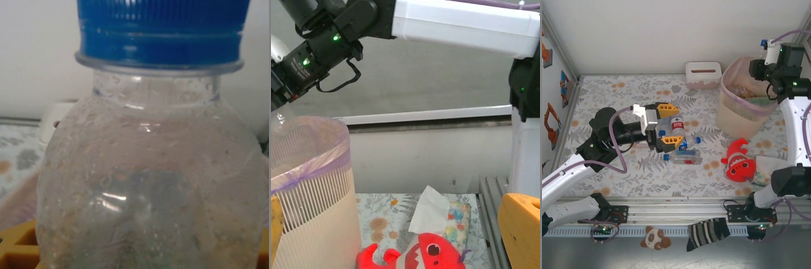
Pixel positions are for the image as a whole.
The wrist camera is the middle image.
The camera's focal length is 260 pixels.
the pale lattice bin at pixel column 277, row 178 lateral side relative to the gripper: left
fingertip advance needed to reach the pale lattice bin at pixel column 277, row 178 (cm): 22
